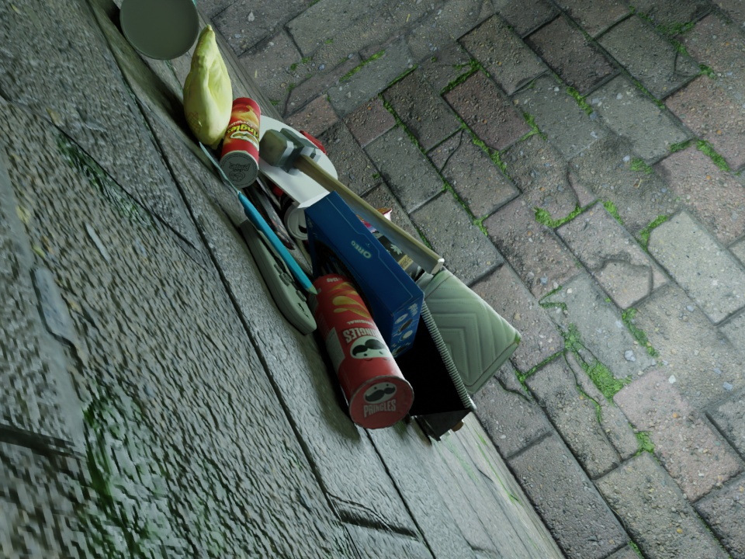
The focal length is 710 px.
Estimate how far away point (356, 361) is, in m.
0.82
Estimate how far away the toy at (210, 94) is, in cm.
95.5
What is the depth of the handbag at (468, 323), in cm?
123.6
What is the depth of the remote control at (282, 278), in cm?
83.2
